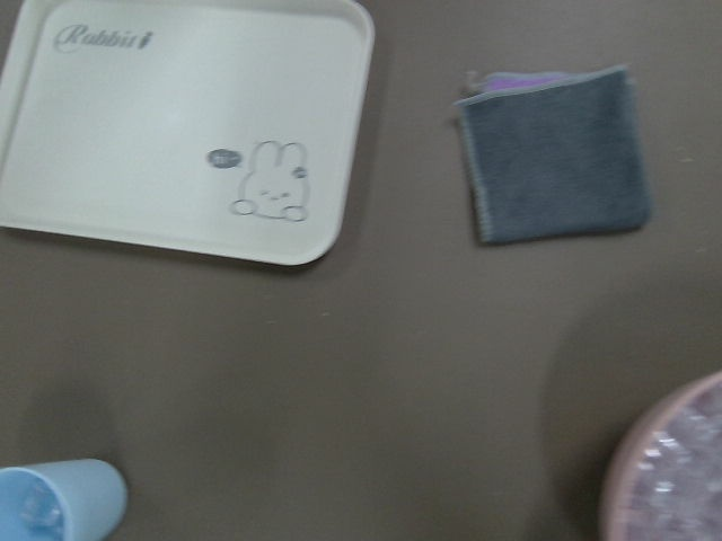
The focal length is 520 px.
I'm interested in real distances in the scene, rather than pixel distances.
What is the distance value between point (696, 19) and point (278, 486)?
1.573ft

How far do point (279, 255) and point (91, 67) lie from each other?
0.238 m

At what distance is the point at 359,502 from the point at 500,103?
1.027 feet

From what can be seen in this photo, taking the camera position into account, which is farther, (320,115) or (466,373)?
(320,115)

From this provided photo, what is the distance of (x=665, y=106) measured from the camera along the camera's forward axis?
398 millimetres

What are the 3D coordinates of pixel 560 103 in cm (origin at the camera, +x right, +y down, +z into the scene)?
(15.0, -12.6, 39.6)

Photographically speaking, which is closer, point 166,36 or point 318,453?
point 318,453

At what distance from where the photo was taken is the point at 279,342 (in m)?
0.394

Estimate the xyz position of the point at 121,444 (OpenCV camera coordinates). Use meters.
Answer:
(-0.181, 0.132, 0.391)

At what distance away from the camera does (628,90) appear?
0.393 m

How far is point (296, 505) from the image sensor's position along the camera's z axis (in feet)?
1.225

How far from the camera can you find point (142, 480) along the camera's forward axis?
1.264ft

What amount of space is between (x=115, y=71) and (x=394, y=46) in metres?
0.237

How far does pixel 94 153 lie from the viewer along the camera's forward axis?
43.2cm

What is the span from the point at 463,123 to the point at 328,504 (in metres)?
0.300

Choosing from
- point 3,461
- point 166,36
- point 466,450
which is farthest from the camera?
point 166,36

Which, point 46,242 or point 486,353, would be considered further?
point 46,242

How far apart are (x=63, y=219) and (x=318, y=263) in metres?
0.214

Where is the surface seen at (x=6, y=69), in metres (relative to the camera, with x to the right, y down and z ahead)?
(-0.308, -0.173, 0.449)

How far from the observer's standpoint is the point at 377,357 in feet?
1.266

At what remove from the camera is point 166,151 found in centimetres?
42.6

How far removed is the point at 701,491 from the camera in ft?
0.997

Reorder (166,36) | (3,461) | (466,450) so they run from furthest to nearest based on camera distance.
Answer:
(166,36)
(3,461)
(466,450)
